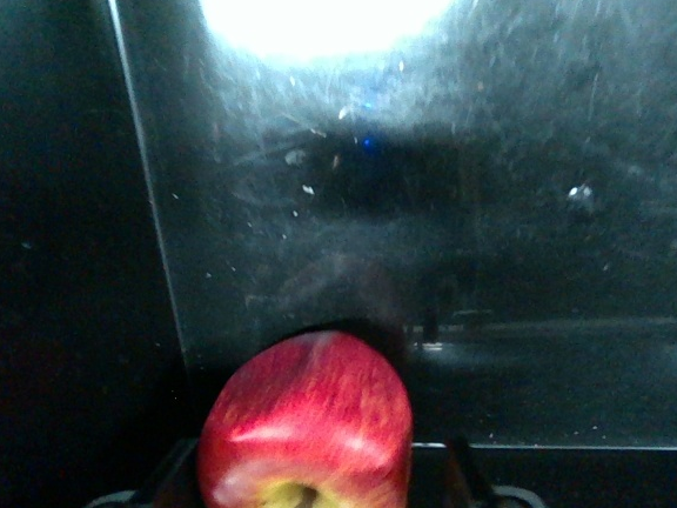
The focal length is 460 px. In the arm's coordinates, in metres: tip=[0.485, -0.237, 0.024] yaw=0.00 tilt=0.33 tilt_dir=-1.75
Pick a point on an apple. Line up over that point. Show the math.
Apple: at (305, 453)
Where the gripper would land: (325, 451)
Error right in the picture ≈ -0.001 m
Error up in the picture ≈ 0.028 m
Picture right, in the arm's axes = (cos(yaw), sin(yaw)) = (cos(0.00), sin(0.00)) = (1.000, 0.000)
Picture up, in the arm's axes = (-sin(yaw), cos(yaw)) = (0.000, 1.000)
Move = error right * picture right + error up * picture up = -0.001 * (1.000, 0.000) + 0.028 * (0.000, 1.000) = (-0.001, 0.028) m
New position = tip + move = (0.485, -0.237) + (-0.001, 0.028) = (0.484, -0.209) m
Length of the move = sqrt((-0.001)^2 + 0.028^2) = 0.028 m
Lined up to begin with (within 0.02 m)? 0.028 >= 0.02, so no
